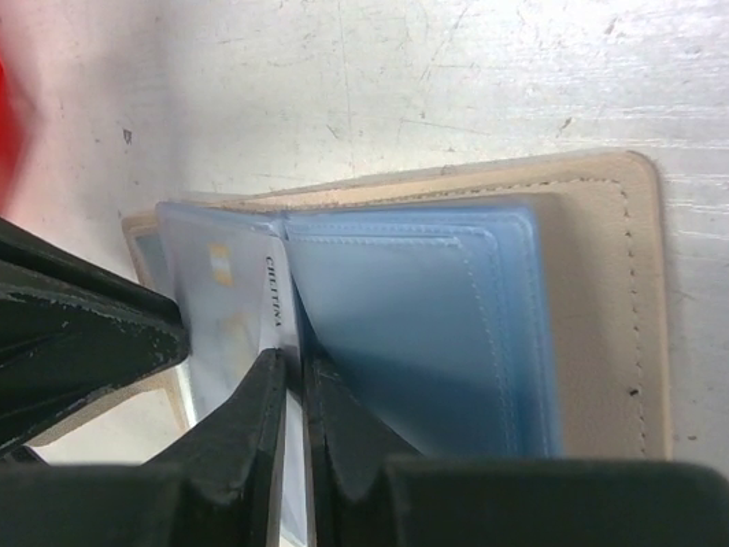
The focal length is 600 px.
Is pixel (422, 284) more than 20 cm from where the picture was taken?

no

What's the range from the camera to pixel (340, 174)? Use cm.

12.8 cm

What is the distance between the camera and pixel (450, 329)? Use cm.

11.4 cm

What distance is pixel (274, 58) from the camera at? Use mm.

130 mm

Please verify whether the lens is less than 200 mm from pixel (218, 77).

yes

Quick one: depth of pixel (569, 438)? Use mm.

114 mm

